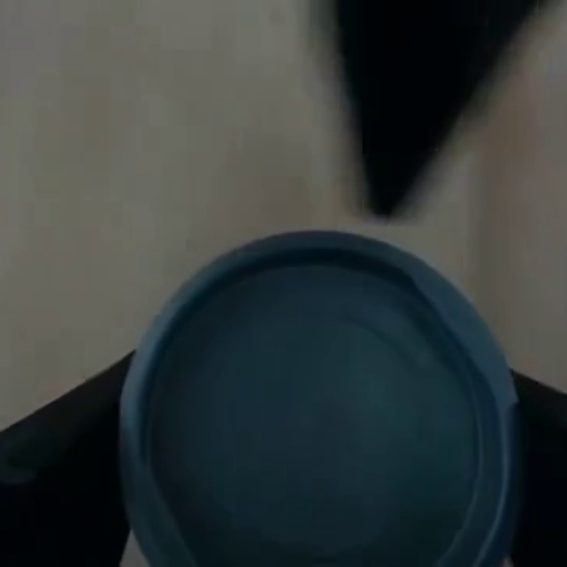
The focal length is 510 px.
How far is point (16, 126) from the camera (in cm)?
12.8
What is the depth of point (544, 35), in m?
0.15
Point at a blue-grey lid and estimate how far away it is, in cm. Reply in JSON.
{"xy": [318, 400], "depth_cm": 8.5}
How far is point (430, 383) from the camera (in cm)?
8.5
